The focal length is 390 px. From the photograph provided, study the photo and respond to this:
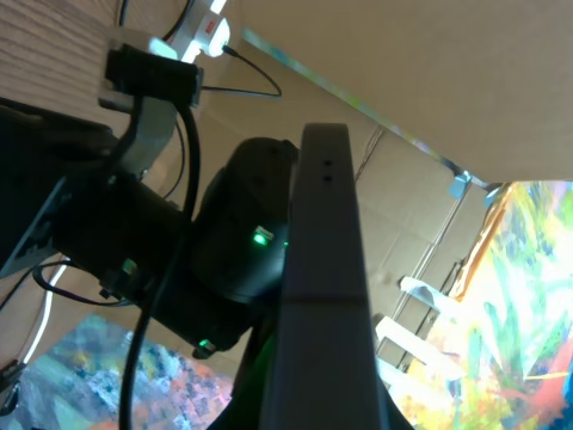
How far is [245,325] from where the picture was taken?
0.202 m

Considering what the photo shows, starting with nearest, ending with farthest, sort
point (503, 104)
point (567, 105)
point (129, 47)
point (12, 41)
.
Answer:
point (129, 47), point (12, 41), point (567, 105), point (503, 104)

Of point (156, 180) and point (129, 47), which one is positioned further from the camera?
point (156, 180)

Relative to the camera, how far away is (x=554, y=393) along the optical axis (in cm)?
120.1

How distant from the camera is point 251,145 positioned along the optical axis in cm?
17.1

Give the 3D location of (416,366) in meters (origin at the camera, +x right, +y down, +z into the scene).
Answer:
(0.388, 0.452, 1.140)

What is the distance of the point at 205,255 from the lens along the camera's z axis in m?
0.178

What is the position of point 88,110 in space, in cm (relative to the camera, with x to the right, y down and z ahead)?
(-21.0, -11.1, 41.8)

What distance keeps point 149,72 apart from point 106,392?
110.9cm

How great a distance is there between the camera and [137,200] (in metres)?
0.205

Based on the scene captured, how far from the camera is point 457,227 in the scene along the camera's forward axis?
1100mm

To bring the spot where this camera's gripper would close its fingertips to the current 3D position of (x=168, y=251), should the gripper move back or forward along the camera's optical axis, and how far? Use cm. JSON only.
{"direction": "forward", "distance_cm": 10.5}

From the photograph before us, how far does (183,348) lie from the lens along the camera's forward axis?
3.544 feet

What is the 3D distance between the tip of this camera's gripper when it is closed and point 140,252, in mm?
128

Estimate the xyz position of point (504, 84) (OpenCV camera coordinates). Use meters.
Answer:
(0.337, -0.202, 0.583)

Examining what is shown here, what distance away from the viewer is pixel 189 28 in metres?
0.541

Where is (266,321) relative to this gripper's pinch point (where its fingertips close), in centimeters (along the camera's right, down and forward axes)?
(-1.3, 2.4, 11.6)

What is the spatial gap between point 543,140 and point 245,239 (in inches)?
27.96

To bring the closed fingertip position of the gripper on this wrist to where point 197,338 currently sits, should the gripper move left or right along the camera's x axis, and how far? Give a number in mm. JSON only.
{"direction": "left", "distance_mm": 49}

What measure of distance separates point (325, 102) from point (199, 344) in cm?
91.7

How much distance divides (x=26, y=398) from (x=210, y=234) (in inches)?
45.88

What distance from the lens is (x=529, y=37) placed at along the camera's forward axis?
1.543ft

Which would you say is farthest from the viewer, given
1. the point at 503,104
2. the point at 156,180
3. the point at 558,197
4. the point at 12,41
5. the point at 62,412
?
the point at 558,197

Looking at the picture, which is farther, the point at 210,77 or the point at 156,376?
the point at 156,376

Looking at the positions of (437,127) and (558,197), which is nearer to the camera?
(437,127)

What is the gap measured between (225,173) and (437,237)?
1040 mm

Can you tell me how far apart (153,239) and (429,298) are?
1.061m
